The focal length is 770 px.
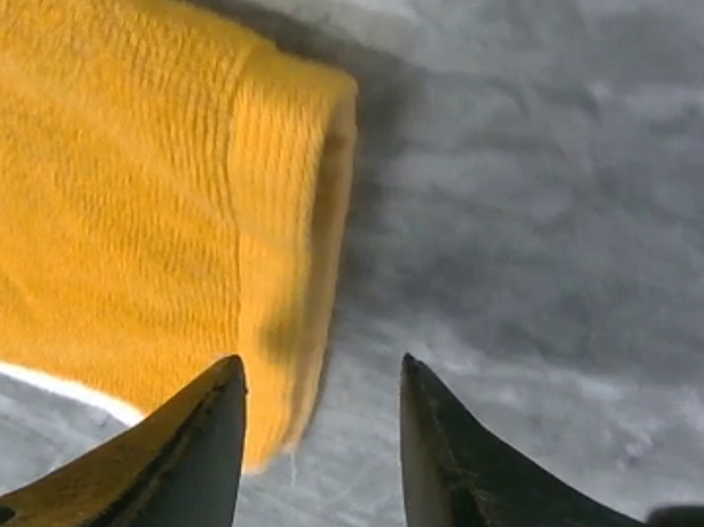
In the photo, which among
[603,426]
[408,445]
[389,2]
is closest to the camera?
[389,2]

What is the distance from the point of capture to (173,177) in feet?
0.43

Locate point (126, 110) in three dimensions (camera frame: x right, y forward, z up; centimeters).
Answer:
(-3.6, 12.5, 2.5)

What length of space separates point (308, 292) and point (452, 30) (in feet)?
0.18

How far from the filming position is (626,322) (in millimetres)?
139

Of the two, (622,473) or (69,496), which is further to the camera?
(622,473)

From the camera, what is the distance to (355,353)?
0.556 ft

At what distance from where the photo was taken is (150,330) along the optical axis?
167 mm

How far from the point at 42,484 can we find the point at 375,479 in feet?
0.42

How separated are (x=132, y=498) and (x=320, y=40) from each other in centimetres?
7.1

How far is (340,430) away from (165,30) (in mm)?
113

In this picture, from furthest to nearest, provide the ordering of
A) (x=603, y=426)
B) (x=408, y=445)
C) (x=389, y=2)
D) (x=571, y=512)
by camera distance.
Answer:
(x=603, y=426)
(x=408, y=445)
(x=389, y=2)
(x=571, y=512)

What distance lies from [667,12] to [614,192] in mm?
30

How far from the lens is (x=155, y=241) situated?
0.15 meters

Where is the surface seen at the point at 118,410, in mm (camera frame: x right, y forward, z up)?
(-61, 201, -39)

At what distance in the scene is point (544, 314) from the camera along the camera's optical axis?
0.471ft

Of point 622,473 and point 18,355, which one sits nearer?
point 622,473

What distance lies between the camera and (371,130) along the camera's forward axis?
0.414 ft

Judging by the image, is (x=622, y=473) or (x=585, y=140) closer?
(x=585, y=140)

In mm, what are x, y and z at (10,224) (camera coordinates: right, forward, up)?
(-70, 158, 8)

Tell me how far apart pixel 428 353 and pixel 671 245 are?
0.06 meters

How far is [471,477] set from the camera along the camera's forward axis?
0.286 feet

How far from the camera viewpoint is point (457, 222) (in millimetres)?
134
